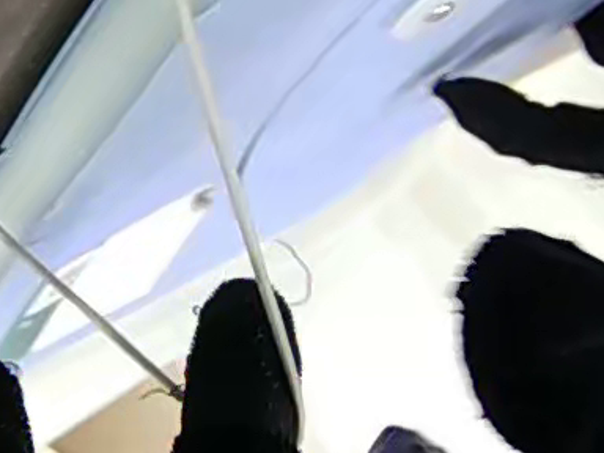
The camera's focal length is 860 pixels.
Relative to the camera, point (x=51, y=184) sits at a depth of 16.3 centimeters.
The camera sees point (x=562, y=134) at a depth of 27.6 centimeters.
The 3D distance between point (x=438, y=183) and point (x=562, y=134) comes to 40.5 centimeters.
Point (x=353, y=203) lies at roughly 63.2 centimeters from the camera.
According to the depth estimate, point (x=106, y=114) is 14.7 centimeters from the camera.
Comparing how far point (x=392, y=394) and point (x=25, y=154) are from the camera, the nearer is point (x=25, y=154).
